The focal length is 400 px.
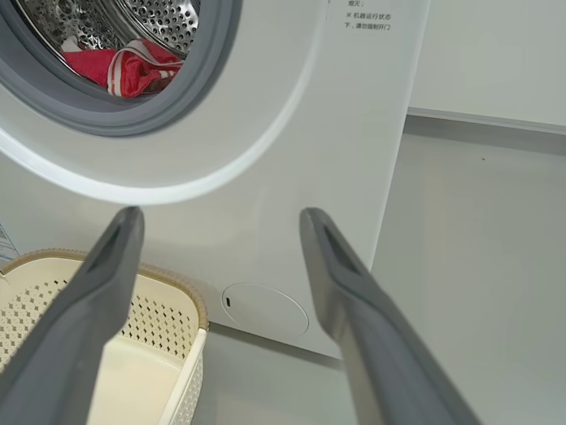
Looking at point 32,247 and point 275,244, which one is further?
point 32,247

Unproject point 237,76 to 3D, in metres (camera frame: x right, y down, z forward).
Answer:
(-0.038, -0.112, 0.329)

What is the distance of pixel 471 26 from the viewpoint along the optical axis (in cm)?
80.9

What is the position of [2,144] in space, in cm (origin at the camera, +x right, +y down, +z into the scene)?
(-33.0, -8.2, 42.1)

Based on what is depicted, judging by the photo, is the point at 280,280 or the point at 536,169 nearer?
the point at 280,280

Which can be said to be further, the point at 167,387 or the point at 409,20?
the point at 167,387

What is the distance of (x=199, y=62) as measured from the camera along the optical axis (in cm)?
32.2

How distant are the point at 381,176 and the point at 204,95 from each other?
16.4 cm

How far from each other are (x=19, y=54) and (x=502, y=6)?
794mm

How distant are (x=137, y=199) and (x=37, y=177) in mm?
135

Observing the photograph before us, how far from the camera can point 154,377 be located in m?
0.50

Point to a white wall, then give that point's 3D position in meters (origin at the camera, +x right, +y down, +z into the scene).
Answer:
(564, 4), at (0.472, -0.353, 0.758)

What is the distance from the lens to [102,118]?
0.38 meters

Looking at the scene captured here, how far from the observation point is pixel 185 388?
34.8cm

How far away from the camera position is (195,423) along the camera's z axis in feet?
1.53

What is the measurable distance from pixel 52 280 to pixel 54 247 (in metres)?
0.06

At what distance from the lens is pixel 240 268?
0.46m

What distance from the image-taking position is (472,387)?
539 mm
